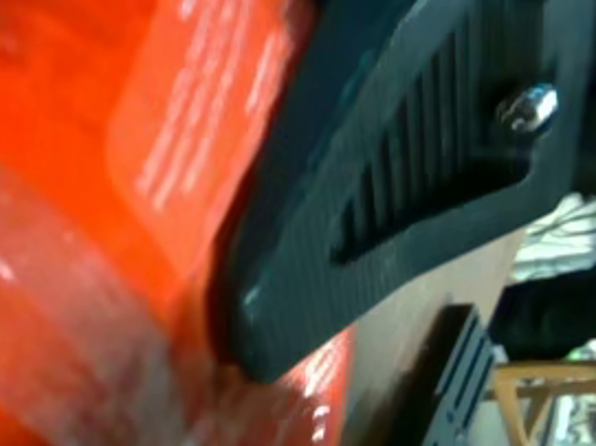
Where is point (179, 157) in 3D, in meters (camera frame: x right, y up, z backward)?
(-0.011, 0.006, -0.063)

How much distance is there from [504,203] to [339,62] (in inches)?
1.73

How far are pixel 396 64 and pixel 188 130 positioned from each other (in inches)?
1.02

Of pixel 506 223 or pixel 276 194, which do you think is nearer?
pixel 276 194

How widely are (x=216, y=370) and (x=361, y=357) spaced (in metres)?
0.43

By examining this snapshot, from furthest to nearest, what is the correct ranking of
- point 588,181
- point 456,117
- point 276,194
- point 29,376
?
1. point 588,181
2. point 456,117
3. point 276,194
4. point 29,376

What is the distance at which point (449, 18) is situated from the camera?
0.08 metres

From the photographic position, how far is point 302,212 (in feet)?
0.24

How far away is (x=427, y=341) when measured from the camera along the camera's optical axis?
578mm

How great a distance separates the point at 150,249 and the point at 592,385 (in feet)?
6.64

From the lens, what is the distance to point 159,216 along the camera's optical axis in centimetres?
6.1

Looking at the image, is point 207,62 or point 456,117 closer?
point 207,62

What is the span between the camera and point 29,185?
0.05 metres

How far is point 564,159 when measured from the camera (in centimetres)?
11.6

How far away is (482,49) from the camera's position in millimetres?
97

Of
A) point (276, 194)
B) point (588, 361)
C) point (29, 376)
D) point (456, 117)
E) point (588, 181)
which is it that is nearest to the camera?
point (29, 376)

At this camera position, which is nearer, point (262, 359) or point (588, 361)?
point (262, 359)

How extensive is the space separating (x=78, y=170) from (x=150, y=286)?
0.01 metres

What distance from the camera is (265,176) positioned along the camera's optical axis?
71 mm

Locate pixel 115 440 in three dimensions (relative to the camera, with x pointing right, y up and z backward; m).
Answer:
(-0.016, -0.019, -0.059)

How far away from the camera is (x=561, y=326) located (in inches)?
72.04

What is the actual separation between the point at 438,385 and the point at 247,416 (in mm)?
487

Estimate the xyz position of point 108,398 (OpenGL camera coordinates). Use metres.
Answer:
(-0.016, -0.015, -0.058)
